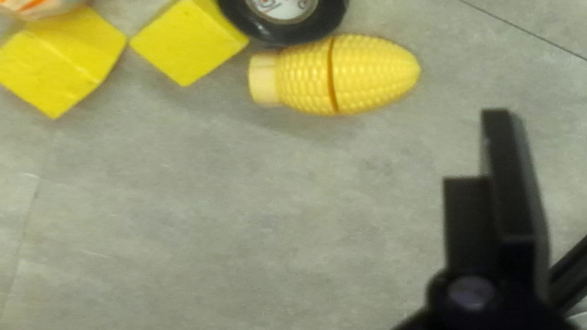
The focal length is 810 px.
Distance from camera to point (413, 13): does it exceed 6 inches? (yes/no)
Yes
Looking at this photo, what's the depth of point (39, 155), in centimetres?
48.5 centimetres
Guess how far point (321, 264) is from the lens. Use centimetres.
52.2 centimetres
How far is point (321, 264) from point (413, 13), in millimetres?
205 millimetres
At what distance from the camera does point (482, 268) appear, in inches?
4.3 inches
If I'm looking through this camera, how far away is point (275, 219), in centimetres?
49.6 centimetres
